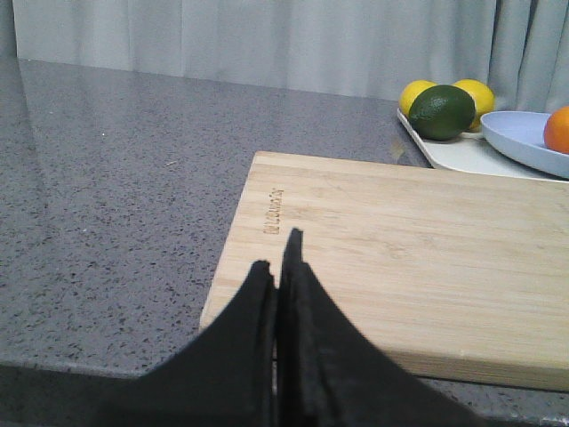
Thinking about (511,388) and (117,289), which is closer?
(511,388)

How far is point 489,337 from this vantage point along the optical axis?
8.19 inches

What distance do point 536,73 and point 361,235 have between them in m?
0.62

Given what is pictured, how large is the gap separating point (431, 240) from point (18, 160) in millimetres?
347

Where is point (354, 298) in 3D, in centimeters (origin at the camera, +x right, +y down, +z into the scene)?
(3.5, 5.4, 22.4)

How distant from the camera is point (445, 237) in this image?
293 millimetres

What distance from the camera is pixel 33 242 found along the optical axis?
0.27 metres

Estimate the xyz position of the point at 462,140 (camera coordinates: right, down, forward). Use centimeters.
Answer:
(22.9, -6.9, 56.4)

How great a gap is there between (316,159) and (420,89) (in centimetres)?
26.3

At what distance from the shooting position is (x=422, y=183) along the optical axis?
1.232 feet

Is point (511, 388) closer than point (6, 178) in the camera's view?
Yes

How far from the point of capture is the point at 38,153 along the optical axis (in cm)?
40.1

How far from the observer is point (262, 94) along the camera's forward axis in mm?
713

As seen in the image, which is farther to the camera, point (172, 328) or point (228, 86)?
point (228, 86)

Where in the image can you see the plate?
(524,140)

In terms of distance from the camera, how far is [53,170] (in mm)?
370

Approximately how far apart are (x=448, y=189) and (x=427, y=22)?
1.463 feet

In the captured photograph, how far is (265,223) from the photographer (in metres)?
0.29
